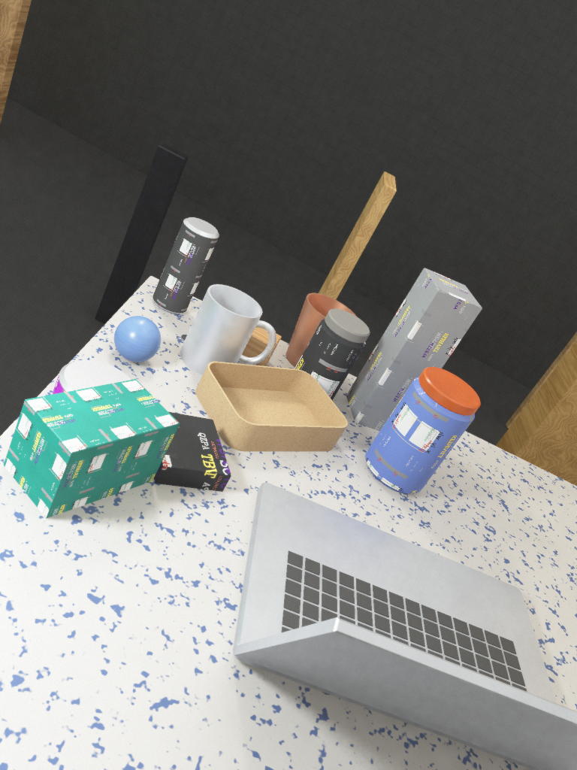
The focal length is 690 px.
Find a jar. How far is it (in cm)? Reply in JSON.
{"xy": [421, 430], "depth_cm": 83.5}
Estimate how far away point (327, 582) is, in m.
0.669
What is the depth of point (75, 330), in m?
2.444
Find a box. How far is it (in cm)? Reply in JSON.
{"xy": [194, 456], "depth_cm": 71.3}
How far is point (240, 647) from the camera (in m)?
0.550
